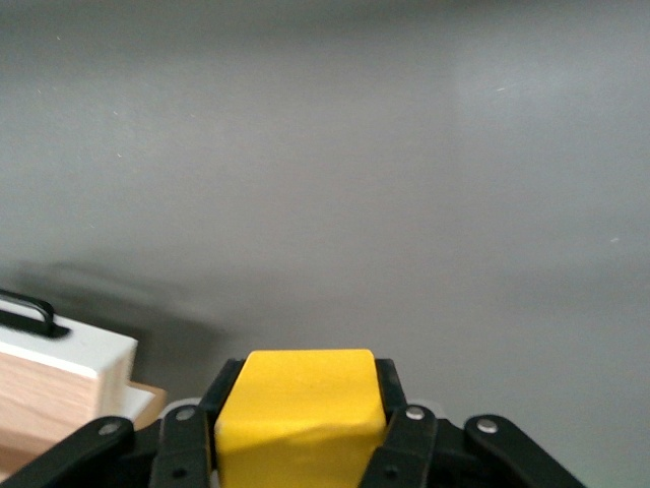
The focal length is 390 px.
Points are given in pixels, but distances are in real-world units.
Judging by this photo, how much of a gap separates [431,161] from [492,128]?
8.6 cm

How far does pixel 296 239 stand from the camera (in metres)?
0.55

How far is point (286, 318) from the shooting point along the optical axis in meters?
0.58

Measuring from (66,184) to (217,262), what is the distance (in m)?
0.24

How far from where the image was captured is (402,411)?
11.8 cm

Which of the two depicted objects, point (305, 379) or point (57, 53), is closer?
point (305, 379)

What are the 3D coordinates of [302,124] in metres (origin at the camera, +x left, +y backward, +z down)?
(0.033, -0.512, -0.158)

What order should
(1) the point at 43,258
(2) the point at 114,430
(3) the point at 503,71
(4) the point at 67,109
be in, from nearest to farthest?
(2) the point at 114,430
(3) the point at 503,71
(4) the point at 67,109
(1) the point at 43,258

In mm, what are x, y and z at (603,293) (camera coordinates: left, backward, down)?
(-386, -545, 67)

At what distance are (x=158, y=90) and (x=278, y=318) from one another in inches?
13.79

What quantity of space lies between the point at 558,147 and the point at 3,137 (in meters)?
0.74

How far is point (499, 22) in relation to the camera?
47.3 cm

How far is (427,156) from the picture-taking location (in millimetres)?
514

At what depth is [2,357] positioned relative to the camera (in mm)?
421

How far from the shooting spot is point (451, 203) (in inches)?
20.73

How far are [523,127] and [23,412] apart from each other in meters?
0.69

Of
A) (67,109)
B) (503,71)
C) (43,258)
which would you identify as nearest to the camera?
(503,71)

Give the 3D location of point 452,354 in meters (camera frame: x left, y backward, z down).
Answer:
(-0.184, -0.577, 0.160)

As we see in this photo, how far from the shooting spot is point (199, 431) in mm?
107

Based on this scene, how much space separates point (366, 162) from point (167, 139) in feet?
0.88

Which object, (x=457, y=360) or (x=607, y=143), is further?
(x=457, y=360)

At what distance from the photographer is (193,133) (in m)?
0.52

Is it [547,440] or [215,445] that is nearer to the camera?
[215,445]
